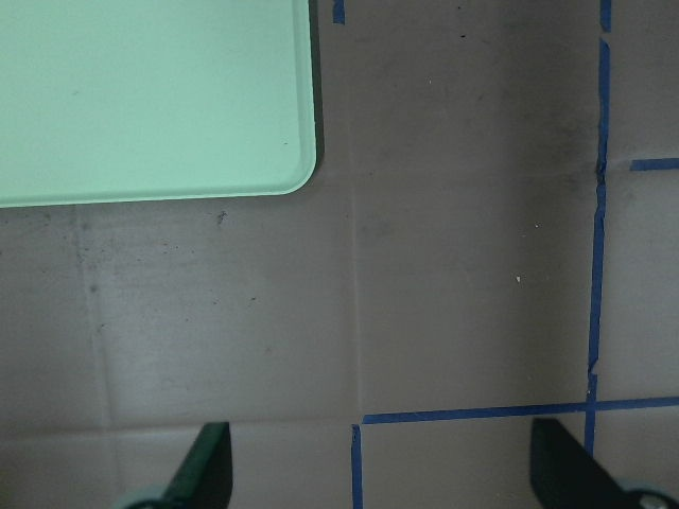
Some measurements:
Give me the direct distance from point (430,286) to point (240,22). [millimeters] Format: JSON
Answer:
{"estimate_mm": 291}
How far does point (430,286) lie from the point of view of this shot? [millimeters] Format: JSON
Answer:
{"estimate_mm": 470}
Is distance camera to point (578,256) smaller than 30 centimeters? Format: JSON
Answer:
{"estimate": false}
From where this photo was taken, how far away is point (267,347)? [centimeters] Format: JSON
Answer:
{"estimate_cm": 47.5}
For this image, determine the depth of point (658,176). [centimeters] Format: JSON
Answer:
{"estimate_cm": 45.7}
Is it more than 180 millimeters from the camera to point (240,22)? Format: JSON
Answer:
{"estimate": true}
